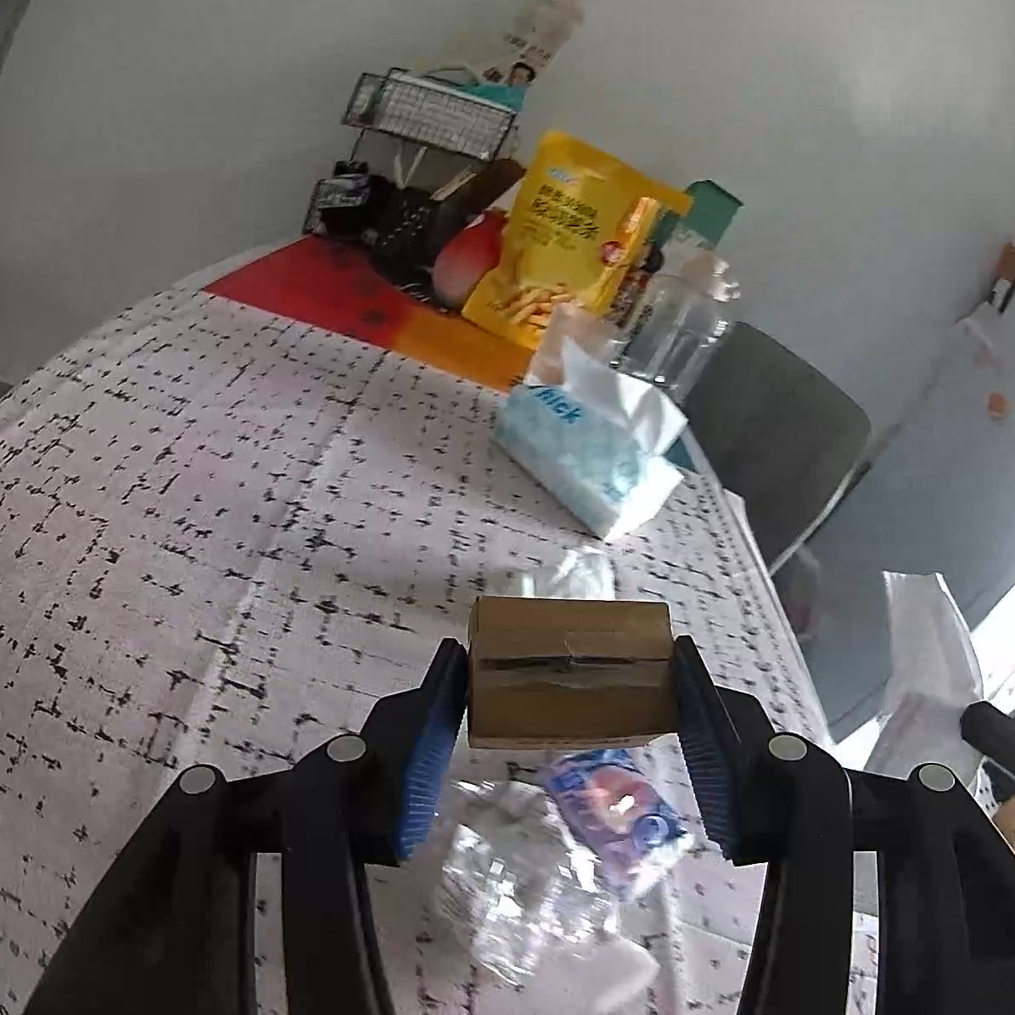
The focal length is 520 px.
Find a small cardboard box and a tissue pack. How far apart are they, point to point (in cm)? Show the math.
Small cardboard box: at (569, 670), depth ≈ 11.1 cm
Tissue pack: at (589, 450), depth ≈ 40.8 cm
Offset in the image plane ≈ 8.9 cm
Depth offset = 40.8 - 11.1 = 29.7 cm
Straight-line distance = sqrt(offset in the image plane^2 + depth offset^2) = sqrt(8.9^2 + 29.7^2) = 31.0 cm
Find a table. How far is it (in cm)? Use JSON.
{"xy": [139, 528], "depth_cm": 21.5}
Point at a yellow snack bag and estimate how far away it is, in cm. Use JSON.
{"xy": [564, 238], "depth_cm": 60.0}
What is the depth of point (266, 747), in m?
0.180
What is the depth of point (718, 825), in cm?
7.4
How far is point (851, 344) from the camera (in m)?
1.019
